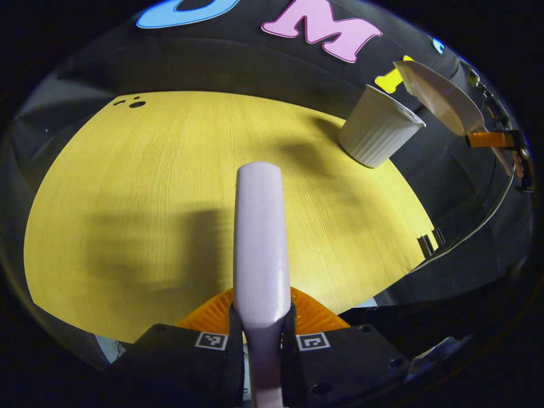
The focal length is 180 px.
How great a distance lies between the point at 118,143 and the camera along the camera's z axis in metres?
0.271

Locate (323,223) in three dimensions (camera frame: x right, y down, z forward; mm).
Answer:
(97, 41, 328)

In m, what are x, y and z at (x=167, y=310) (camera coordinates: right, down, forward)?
(-0.127, 0.151, 0.159)

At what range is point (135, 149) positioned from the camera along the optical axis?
0.279 metres

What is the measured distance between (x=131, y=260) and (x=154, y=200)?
0.365 feet

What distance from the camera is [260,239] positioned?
11.6cm

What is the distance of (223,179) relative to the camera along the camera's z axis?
0.311m

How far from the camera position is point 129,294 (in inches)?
5.85

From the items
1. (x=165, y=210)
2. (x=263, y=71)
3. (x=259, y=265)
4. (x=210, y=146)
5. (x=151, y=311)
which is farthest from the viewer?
(x=263, y=71)

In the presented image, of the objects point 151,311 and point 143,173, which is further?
point 143,173

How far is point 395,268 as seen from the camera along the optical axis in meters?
0.327

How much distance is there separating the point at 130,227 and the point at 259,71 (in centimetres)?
66.5

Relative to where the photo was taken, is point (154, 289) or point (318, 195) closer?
point (154, 289)

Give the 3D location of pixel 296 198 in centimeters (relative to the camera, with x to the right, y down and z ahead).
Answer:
(4.6, -1.2, 34.2)

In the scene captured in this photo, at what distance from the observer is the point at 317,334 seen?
64 mm

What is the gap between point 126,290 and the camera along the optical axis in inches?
5.89

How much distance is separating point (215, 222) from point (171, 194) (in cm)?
9.1

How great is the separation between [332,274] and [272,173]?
0.229 metres

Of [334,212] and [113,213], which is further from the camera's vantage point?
[334,212]

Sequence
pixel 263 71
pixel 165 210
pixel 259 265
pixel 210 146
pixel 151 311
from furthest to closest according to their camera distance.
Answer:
pixel 263 71, pixel 210 146, pixel 165 210, pixel 151 311, pixel 259 265

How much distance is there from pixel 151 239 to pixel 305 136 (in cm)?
50.2

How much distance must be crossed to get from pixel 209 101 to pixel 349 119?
0.464m

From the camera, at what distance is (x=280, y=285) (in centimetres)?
10.2
